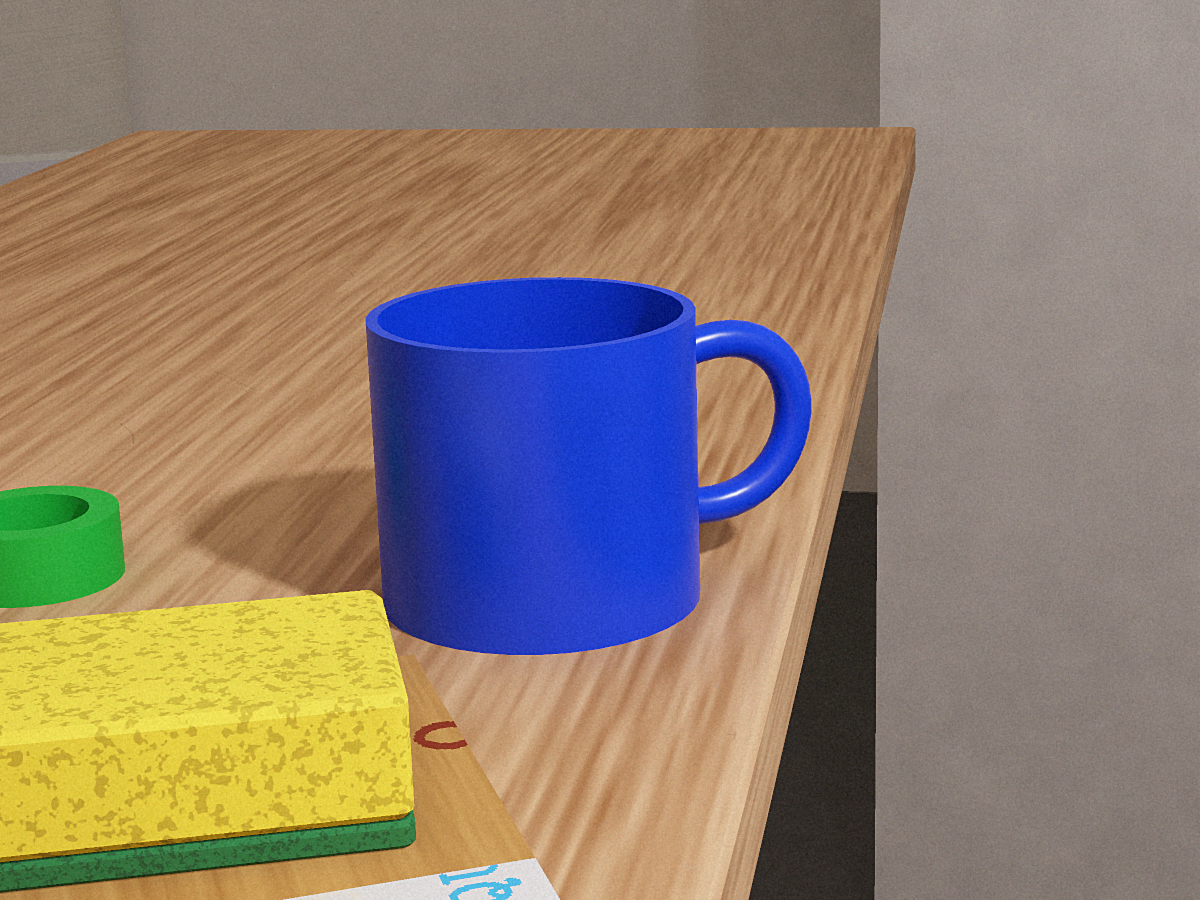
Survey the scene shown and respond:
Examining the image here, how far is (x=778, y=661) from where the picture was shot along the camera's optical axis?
53.5 centimetres

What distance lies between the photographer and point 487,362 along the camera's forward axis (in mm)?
519

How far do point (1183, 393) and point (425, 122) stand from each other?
221.4cm

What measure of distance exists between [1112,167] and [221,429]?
1401 mm

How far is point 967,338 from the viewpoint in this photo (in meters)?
2.056

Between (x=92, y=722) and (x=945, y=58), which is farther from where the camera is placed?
(x=945, y=58)

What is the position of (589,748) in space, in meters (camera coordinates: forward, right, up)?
(0.485, -0.002, -0.066)

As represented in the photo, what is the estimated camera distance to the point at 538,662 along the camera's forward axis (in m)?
0.535

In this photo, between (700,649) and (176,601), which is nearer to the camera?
(700,649)

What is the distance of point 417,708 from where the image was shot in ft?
1.663

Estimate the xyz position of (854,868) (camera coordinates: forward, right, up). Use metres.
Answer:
(2.407, 0.280, -0.461)

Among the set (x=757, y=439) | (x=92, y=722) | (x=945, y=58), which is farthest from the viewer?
(x=945, y=58)

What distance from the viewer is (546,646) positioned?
539 millimetres

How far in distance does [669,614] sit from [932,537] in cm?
159.4

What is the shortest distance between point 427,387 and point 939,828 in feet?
5.791

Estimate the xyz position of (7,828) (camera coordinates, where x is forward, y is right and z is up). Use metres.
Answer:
(0.422, -0.114, -0.073)

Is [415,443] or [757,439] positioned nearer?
[415,443]

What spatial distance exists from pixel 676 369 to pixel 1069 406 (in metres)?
1.576

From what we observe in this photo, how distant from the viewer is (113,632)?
0.467 m

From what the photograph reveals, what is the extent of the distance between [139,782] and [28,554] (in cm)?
17.1

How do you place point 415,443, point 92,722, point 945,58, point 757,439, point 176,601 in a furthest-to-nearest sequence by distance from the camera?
point 945,58, point 757,439, point 176,601, point 415,443, point 92,722

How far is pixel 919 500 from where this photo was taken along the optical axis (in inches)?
83.05

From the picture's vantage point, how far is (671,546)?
0.550m
